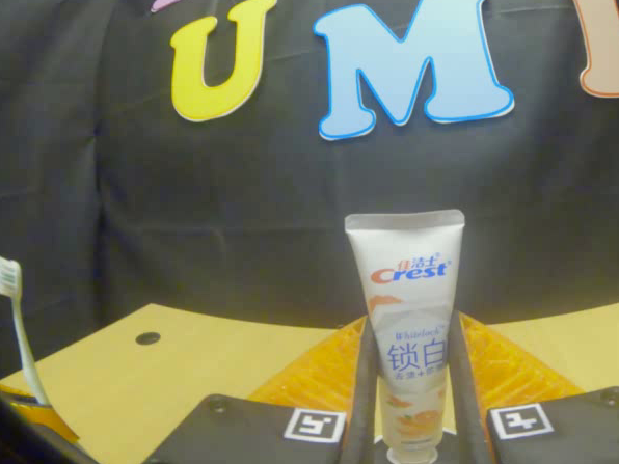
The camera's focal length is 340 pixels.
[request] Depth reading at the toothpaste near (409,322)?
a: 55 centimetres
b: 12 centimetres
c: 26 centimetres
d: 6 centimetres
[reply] b
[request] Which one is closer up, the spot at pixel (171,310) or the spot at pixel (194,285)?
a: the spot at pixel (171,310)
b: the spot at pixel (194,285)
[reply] a
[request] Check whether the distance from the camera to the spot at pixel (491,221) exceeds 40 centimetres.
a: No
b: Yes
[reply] b
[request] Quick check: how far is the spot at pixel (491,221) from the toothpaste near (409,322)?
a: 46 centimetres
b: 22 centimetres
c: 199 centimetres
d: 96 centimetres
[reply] a
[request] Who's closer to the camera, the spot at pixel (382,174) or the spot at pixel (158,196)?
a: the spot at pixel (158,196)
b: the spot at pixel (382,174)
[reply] b
